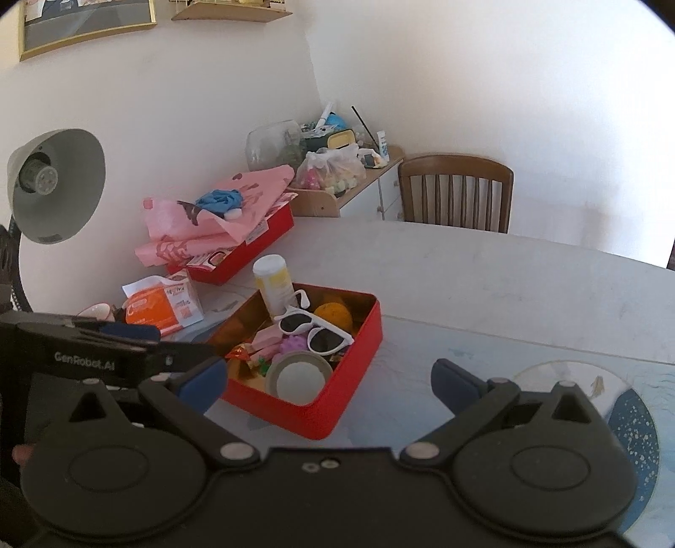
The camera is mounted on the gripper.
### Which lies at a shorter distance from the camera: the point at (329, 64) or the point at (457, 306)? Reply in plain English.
That would be the point at (457, 306).

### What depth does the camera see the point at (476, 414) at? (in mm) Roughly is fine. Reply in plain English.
69 millimeters or so.

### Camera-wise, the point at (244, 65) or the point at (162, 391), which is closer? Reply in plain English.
The point at (162, 391) is the nearer one.

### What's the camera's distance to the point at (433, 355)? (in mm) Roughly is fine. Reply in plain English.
It's about 373 millimeters away.

